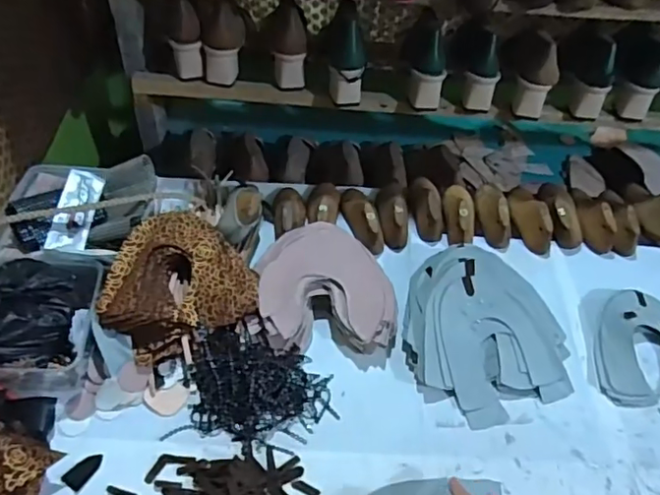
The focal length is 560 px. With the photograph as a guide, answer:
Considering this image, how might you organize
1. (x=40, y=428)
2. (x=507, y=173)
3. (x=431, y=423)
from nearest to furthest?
1. (x=40, y=428)
2. (x=431, y=423)
3. (x=507, y=173)

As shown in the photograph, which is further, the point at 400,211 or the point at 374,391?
the point at 400,211

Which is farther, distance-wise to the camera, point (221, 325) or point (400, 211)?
point (400, 211)

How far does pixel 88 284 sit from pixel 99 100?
804 millimetres

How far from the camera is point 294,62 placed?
0.946 metres

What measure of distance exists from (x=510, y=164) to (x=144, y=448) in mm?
967

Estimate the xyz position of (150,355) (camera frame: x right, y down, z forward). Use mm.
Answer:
(-221, 134, 699)

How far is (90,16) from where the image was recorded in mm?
1243

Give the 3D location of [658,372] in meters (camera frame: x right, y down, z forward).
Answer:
(0.443, 0.168, 0.760)

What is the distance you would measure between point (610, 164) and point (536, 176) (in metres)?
0.204

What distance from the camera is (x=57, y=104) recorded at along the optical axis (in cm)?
110.1

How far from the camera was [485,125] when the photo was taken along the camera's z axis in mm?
1347

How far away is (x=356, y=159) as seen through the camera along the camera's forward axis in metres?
1.106

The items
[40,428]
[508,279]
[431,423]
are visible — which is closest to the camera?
[40,428]

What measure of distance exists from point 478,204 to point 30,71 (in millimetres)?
802

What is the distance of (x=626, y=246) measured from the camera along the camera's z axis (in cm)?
89.3

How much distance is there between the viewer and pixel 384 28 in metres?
1.229

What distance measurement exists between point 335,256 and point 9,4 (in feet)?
2.222

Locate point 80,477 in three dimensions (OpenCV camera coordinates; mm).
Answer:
(-275, 253, 624)

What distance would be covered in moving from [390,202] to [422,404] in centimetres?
33.0

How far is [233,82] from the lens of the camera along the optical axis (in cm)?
96.1

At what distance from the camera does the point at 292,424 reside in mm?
680

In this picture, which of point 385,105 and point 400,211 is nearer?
point 400,211
